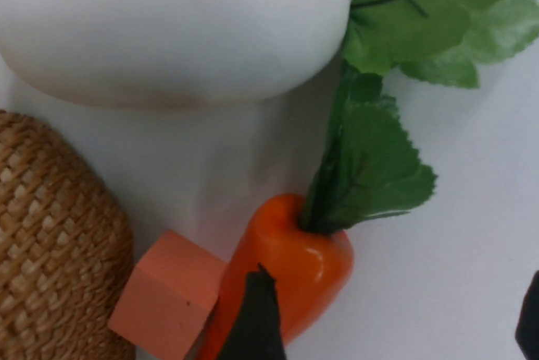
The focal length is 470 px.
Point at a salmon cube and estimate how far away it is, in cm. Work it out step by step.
Pixel: (165, 297)
Opposite edges: (140, 346), (199, 246)
Size in the image = √((199 − 140)² + (346 − 246)²) = 116 px
Physical size ≈ 4.5 cm
Distance from the camera = focal length × physical size ÷ size in the image = 470 × 4.5 ÷ 116 = 18.2 cm
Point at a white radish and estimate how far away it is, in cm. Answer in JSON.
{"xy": [168, 47], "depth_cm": 14.1}
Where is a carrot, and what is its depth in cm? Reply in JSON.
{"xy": [292, 266], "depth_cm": 15.2}
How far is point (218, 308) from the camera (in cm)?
17.5
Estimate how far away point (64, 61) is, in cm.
15.5
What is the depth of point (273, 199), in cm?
16.9
